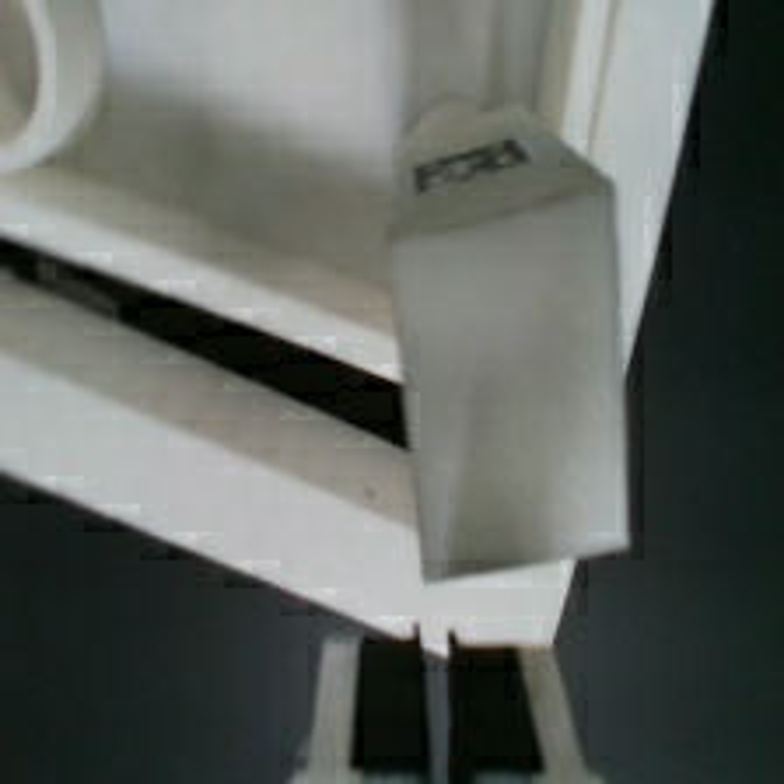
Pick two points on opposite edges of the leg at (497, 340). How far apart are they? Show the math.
Real size ≈ 3.2 cm
Edge pixels: (400, 345), (617, 335)
Apparent size = √((617 − 400)² + (345 − 335)²) = 217 px
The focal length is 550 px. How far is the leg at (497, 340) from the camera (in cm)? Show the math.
Distance from the camera = focal length × real size ÷ apparent size = 550 × 3.2 ÷ 217 = 8.1 cm
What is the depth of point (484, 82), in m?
0.154
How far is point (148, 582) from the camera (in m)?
0.191
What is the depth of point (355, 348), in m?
0.151
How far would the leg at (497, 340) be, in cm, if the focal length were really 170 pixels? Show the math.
Distance from the camera = focal length × real size ÷ apparent size = 170 × 3.2 ÷ 217 = 2.5 cm
